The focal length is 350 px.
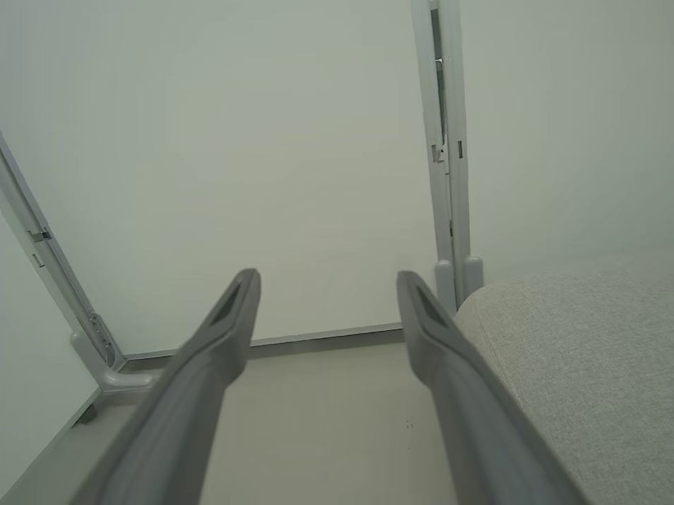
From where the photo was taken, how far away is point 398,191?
0.758 meters

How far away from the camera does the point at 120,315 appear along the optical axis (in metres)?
0.942

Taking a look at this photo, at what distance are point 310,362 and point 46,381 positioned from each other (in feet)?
2.065

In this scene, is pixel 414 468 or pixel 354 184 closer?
pixel 414 468

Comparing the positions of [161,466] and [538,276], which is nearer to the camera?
[161,466]

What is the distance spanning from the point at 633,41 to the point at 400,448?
2.835ft

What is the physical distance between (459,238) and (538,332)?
0.425m

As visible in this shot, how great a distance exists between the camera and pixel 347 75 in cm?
66.9

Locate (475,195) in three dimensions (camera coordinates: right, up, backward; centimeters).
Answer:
(29.5, 12.2, -75.3)

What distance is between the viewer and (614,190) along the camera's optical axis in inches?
28.70

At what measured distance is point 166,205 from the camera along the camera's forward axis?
79.6 centimetres

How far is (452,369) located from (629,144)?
33.78 inches

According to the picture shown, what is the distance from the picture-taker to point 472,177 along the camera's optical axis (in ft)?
2.420

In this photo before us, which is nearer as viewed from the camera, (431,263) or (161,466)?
(161,466)

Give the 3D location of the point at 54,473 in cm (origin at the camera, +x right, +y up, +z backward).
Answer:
(-66.5, -52.2, -74.4)

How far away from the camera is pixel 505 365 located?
37.8cm

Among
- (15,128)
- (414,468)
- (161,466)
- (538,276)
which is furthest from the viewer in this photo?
(15,128)

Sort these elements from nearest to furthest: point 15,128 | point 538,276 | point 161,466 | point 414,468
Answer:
point 161,466
point 538,276
point 414,468
point 15,128

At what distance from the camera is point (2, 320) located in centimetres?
65.9

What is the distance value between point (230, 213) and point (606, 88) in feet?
2.622

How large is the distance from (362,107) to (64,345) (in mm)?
894

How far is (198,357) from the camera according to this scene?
2.97 inches

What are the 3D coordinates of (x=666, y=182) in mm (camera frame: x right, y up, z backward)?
(670, 142, -715)
